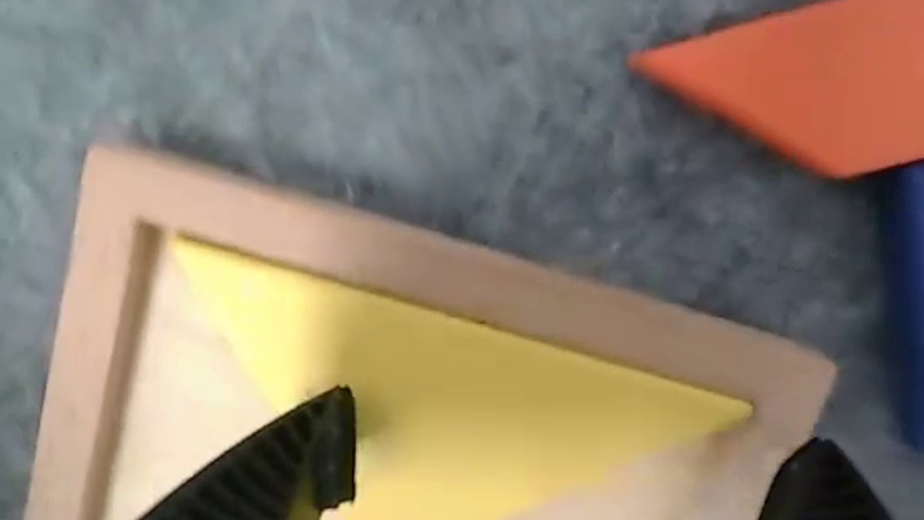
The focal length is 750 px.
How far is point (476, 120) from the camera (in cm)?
12.5
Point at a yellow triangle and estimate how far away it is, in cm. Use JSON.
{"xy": [482, 419], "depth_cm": 13.2}
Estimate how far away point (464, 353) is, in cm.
12.8
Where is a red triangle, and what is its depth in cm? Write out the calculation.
Location: (821, 78)
Endpoints: (775, 16), (819, 171)
Span in pixels = √((819 - 775)² + (171 - 16)²) = 161 px
True span ≈ 2.4 cm
Depth = focal length × true span / span in pixels = 750 × 2.4 / 161 = 11.2 cm
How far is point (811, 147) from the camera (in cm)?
11.2
